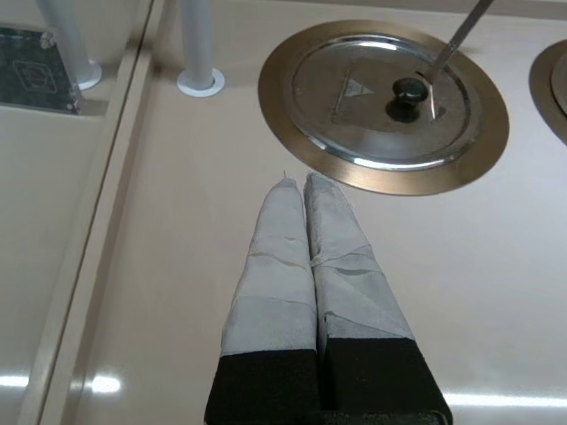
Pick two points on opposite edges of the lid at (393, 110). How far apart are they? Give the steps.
Real span: about 29.7 cm
Endpoints: (263, 67), (503, 147)
Span in pixels = sqrt((503 - 263)^2 + (147 - 67)^2) = 253 px
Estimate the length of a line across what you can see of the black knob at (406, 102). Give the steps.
Real span: about 5.4 cm
Endpoints: (401, 121), (414, 77)
Span in pixels = sqrt((414 - 401)^2 + (121 - 77)^2) = 46 px
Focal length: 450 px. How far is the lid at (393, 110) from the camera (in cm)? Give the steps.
Depth = focal length * real span / span in pixels = 450 * 29.7 / 253 = 52.8 cm
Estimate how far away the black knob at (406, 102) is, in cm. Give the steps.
Depth = focal length * real span / span in pixels = 450 * 5.4 / 46 = 52.8 cm
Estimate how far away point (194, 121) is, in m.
0.51
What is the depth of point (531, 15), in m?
0.66
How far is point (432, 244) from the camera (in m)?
0.44
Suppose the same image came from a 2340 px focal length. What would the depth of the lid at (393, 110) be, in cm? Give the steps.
Depth = focal length * real span / span in pixels = 2340 * 29.7 / 253 = 274.7 cm
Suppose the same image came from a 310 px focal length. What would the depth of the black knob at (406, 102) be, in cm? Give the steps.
Depth = focal length * real span / span in pixels = 310 * 5.4 / 46 = 36.4 cm
